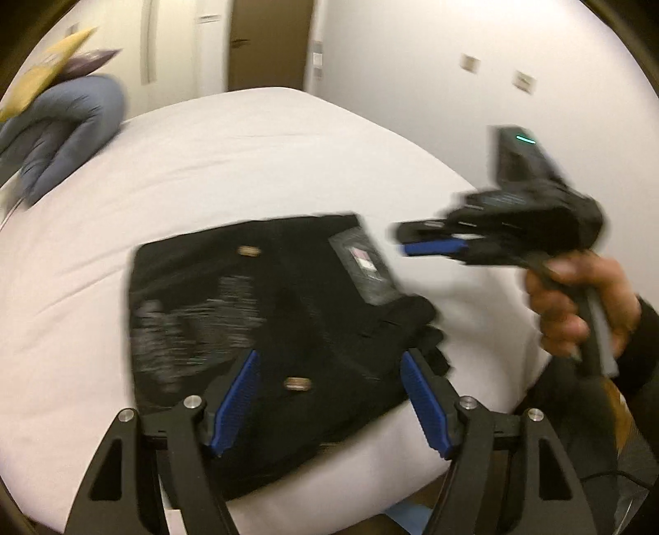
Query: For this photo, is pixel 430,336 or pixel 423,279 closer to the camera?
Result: Pixel 430,336.
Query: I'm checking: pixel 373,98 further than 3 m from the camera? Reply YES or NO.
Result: NO.
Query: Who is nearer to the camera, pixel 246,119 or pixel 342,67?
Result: Pixel 246,119.
